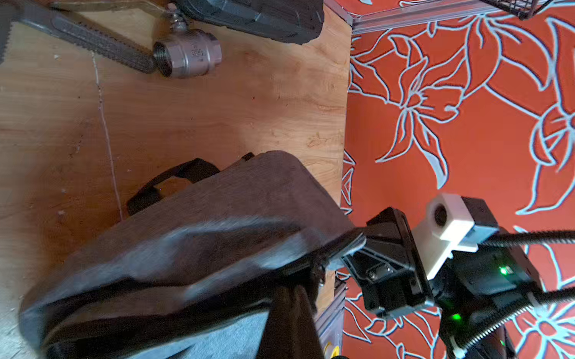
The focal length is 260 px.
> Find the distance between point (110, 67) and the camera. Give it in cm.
24.0 centimeters
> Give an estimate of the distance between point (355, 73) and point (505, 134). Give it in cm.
38.5 centimeters
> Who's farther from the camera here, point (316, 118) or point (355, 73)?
point (355, 73)
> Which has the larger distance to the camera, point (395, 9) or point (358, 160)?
point (358, 160)
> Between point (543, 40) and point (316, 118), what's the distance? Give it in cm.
48.1 centimeters
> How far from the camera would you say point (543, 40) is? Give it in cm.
50.4 centimeters
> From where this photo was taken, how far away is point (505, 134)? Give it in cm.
56.4 centimeters
